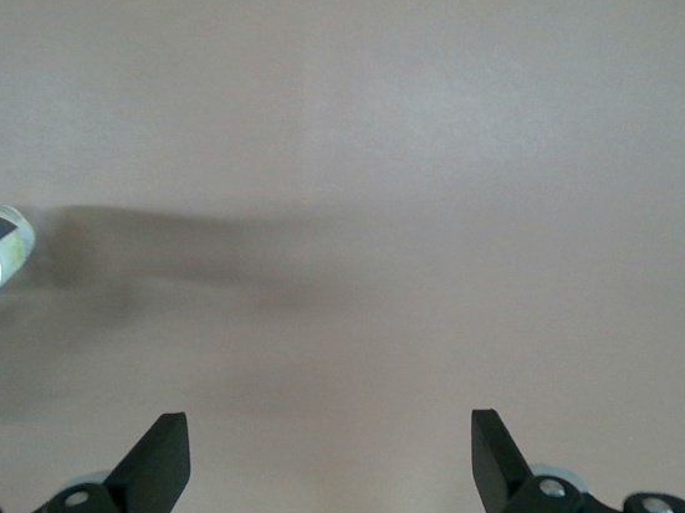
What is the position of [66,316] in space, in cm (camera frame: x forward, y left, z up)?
(62.1, 34.8, -7.5)

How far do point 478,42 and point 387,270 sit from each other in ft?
0.92

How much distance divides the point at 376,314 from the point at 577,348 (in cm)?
25.7

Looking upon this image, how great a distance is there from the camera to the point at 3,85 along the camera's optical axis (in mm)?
567

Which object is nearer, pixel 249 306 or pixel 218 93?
pixel 218 93

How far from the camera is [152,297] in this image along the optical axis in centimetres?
61.0

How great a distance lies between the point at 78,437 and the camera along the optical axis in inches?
25.69

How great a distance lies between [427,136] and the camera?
551mm

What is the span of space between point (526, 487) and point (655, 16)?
1.971ft

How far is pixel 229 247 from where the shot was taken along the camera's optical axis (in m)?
0.59

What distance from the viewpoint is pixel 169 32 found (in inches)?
21.44

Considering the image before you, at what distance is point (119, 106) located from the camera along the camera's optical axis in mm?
564

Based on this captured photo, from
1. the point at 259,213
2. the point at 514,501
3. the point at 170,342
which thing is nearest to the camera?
the point at 514,501

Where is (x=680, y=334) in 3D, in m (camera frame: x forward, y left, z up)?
(0.582, -0.423, -0.098)

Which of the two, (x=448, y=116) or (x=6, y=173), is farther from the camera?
(x=6, y=173)

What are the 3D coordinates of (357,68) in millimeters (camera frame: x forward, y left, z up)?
(541, -17, 214)

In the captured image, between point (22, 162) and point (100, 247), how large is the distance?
134mm

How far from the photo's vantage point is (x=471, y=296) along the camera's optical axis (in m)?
0.59

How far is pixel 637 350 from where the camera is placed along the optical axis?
1.933ft

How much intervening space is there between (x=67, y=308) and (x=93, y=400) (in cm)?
12.6

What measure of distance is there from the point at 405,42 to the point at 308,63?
0.11m

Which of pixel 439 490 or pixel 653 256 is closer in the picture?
pixel 653 256

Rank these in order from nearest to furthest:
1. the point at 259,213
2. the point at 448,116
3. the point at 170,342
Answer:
the point at 448,116
the point at 259,213
the point at 170,342
